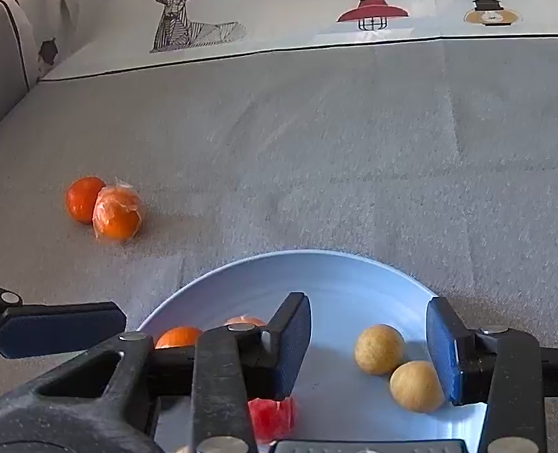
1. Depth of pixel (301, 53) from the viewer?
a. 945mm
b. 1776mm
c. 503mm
c
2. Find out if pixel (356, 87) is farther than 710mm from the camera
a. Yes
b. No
b
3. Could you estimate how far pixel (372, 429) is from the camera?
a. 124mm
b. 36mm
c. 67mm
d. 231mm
d
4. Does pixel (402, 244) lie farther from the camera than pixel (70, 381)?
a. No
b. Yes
b
